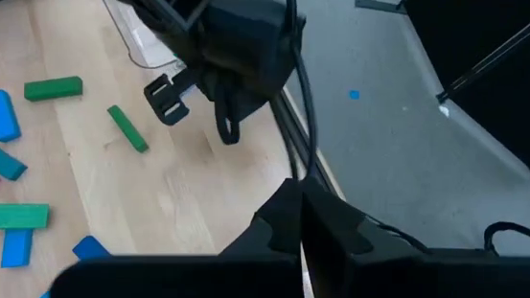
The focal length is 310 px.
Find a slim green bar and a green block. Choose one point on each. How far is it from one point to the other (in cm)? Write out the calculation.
Slim green bar: at (59, 87), depth ≈ 45.0 cm
Green block: at (131, 134), depth ≈ 43.2 cm
Gap across the image ≈ 13.4 cm
Depth gap = 45.0 − 43.2 = 1.8 cm
Straight-line distance = √(gap across the image² + depth gap²) = √(13.4² + 1.8²) = 13.5 cm
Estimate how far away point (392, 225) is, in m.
1.27
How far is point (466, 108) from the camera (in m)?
1.41
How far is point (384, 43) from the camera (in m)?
1.54
